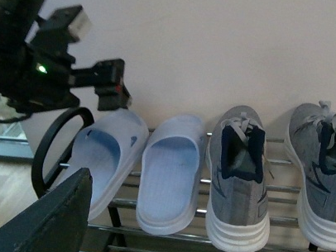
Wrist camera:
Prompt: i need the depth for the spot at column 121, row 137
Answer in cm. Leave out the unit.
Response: 51.9

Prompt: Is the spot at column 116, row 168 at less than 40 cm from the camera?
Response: no

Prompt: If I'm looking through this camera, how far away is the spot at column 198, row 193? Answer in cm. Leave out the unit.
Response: 52.3

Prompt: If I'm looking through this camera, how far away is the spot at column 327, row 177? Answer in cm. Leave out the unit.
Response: 38.0

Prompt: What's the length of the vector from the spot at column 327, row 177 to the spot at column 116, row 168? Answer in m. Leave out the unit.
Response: 0.293

